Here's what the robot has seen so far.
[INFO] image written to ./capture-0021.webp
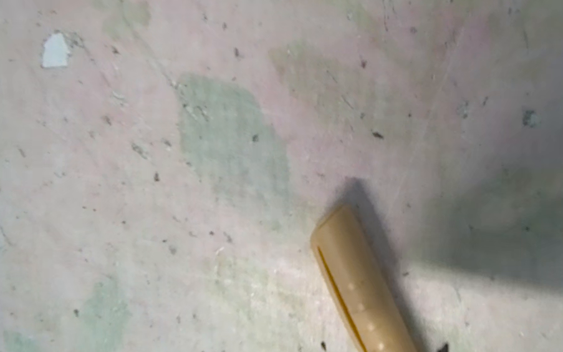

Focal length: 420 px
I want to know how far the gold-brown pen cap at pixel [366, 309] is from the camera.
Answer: It's about 12.4 centimetres away.
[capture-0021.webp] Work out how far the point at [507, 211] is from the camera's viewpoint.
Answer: The camera is 10.6 centimetres from the point at [507, 211].
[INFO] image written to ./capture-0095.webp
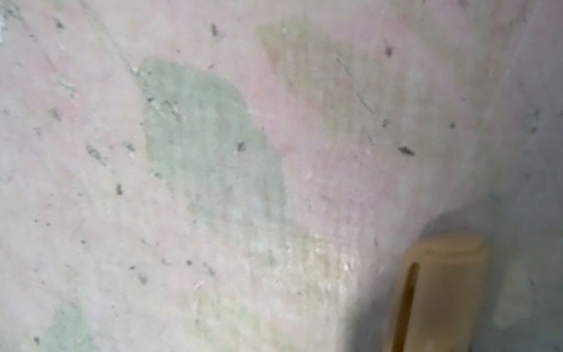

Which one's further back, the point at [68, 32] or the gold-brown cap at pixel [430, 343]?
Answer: The point at [68, 32] is the more distant one.
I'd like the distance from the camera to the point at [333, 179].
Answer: That's 9.2 centimetres.
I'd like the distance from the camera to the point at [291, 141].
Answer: The camera is 9.4 centimetres from the point at [291, 141].
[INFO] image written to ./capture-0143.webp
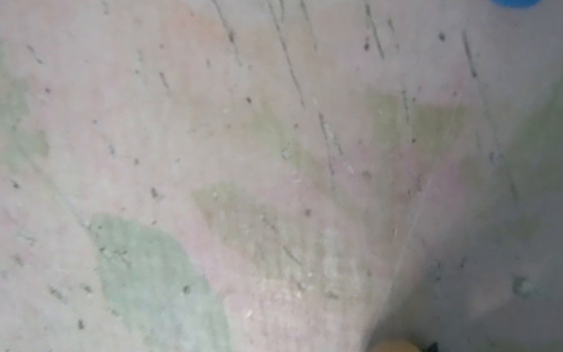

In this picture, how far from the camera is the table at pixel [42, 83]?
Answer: Looks like 11.5 centimetres.
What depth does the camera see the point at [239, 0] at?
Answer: I'd say 8.7 centimetres.
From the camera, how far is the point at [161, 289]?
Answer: Approximately 11.9 centimetres.
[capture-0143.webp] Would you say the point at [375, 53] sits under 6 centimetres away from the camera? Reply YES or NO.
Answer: NO
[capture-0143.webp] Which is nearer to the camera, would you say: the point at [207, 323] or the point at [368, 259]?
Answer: The point at [368, 259], I think.
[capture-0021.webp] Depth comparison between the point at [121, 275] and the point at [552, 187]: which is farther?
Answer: That's the point at [121, 275].
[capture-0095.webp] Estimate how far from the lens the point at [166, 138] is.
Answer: It's roughly 10.9 centimetres from the lens.
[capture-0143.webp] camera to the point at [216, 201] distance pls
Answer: It's roughly 10.4 centimetres from the lens.
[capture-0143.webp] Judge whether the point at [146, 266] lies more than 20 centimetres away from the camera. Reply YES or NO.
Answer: NO
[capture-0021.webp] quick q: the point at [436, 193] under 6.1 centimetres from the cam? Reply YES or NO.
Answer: NO
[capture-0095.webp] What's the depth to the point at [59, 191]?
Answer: About 13.0 centimetres.
